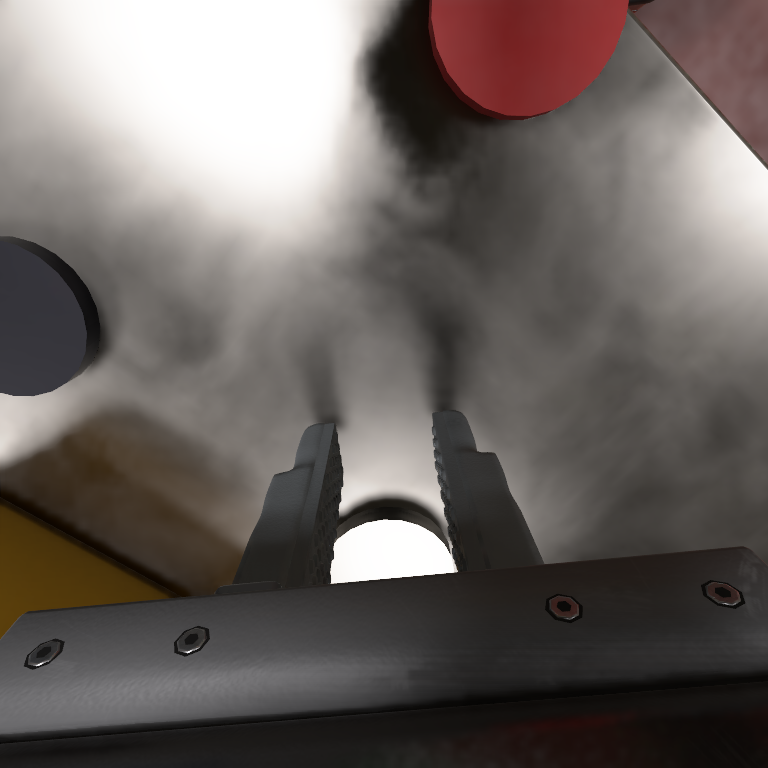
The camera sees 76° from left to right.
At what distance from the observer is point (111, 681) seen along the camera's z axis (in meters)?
0.063

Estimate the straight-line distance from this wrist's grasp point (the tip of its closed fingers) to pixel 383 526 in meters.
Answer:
0.037

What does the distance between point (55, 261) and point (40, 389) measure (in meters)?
0.042

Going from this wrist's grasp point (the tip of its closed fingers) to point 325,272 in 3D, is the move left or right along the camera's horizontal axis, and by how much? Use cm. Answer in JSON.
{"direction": "left", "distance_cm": 1.9}

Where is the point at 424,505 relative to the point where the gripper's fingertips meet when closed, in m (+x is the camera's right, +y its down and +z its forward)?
(0.015, 0.026, 0.024)

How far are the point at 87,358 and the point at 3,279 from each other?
0.104ft

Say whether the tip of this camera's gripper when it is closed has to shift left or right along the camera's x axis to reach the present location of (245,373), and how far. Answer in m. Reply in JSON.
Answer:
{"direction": "left", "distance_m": 0.048}

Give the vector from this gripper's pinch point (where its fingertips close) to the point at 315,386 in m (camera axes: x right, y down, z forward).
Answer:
(-0.024, -0.019, 0.007)

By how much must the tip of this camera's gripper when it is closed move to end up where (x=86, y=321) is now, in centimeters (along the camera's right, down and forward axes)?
(-9.4, -3.9, -0.9)

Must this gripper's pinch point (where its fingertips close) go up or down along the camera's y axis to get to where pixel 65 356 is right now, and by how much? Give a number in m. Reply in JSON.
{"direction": "up", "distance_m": 0.029}

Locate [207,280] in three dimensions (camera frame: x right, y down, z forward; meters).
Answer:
(-0.056, -0.033, 0.156)

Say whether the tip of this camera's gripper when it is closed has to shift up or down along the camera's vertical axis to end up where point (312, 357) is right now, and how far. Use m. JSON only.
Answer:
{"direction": "up", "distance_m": 0.029}

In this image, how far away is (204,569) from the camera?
197 millimetres

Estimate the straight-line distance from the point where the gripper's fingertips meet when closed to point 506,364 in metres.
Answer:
0.049

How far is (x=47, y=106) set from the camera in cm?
13.8

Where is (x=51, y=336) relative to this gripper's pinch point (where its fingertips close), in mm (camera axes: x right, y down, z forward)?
(-105, -35, -9)

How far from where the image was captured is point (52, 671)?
65mm

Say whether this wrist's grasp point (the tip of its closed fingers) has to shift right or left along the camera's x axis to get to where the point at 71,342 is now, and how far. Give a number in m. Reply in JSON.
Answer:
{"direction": "left", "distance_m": 0.099}

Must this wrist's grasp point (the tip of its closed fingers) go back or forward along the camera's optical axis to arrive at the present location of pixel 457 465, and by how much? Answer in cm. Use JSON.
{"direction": "back", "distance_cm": 3.6}

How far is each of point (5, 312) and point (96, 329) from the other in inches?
0.99
